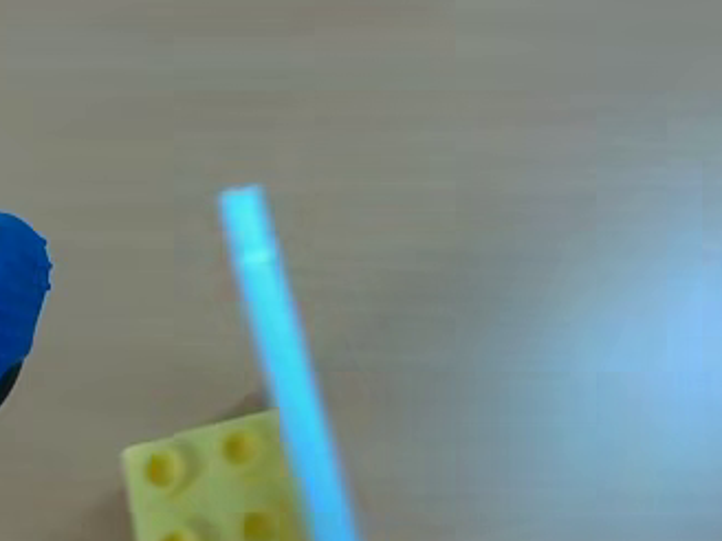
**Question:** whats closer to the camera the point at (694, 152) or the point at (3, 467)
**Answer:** The point at (3, 467)

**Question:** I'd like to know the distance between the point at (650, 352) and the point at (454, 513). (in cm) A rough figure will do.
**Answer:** 7 centimetres

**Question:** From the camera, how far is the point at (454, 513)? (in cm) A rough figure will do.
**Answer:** 20 centimetres

